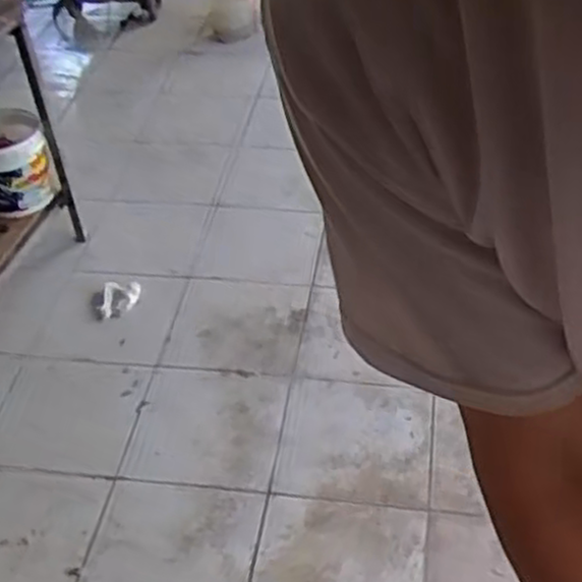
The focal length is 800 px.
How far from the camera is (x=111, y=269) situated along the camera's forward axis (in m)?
2.002

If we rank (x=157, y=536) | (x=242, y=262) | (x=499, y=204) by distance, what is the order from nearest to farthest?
(x=499, y=204), (x=157, y=536), (x=242, y=262)

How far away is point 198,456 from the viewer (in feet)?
5.081

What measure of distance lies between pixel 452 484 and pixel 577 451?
1.091 metres

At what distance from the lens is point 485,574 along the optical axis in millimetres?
1307

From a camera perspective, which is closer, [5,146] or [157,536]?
[157,536]

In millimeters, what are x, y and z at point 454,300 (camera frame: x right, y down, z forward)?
(70, 4, 343)

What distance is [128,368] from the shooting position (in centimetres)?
175.1

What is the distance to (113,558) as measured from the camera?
1401 millimetres

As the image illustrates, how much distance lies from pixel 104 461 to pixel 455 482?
2.245 feet

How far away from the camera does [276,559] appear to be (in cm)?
136.8

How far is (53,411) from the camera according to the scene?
167.7 centimetres

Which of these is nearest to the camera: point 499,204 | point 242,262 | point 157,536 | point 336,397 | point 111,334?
point 499,204

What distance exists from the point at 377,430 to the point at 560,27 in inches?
55.23

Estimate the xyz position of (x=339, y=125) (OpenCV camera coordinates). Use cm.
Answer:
(1.7, -5.8, 28.9)

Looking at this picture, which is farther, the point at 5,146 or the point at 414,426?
the point at 5,146

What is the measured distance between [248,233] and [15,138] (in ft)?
2.149

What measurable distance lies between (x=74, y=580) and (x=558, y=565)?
1.132 metres

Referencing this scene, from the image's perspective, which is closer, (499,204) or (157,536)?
(499,204)

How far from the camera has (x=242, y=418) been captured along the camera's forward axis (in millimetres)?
1601

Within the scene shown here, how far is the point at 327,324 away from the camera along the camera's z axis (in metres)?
1.836

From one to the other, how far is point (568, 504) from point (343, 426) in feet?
3.936

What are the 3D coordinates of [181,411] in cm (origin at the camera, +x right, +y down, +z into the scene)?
(-23.2, 25.8, 169.8)
